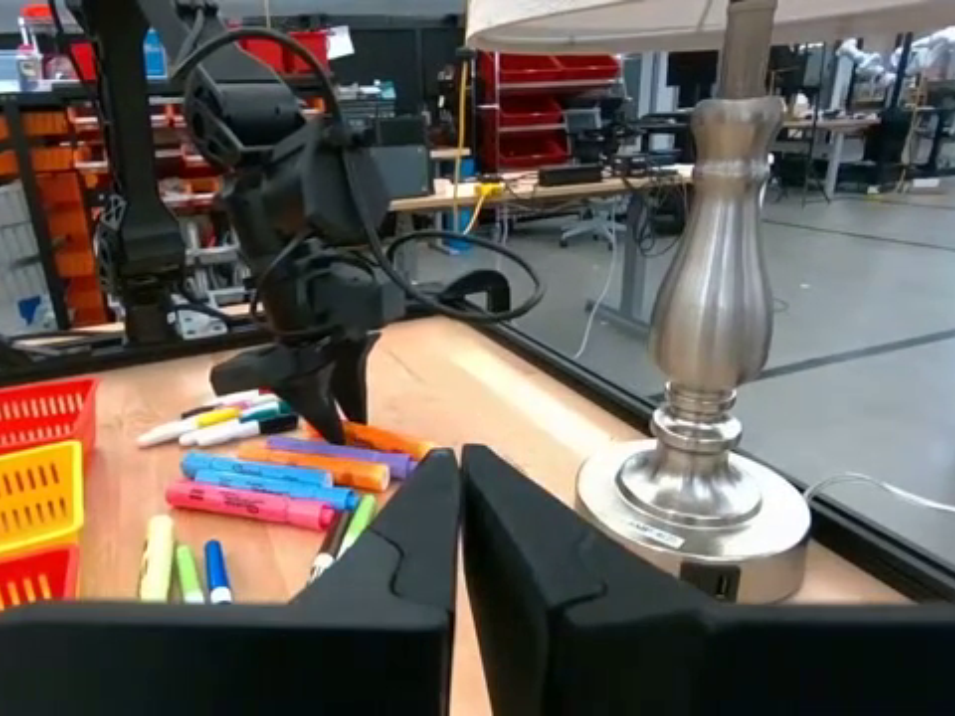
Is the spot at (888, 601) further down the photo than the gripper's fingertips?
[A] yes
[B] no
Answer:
[A]
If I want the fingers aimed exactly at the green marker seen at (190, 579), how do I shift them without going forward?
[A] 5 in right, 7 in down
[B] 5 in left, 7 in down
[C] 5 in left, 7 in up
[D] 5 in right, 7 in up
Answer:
[B]
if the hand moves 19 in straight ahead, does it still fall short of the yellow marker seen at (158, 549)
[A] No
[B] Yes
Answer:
[A]
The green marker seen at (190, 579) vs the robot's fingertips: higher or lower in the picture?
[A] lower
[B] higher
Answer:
[A]
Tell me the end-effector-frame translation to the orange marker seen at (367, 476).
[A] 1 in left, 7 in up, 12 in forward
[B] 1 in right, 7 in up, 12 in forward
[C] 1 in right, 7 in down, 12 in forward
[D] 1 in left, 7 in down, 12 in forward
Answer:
[D]
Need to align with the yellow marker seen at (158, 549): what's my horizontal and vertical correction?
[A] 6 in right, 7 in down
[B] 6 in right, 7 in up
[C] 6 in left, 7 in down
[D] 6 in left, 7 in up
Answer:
[C]
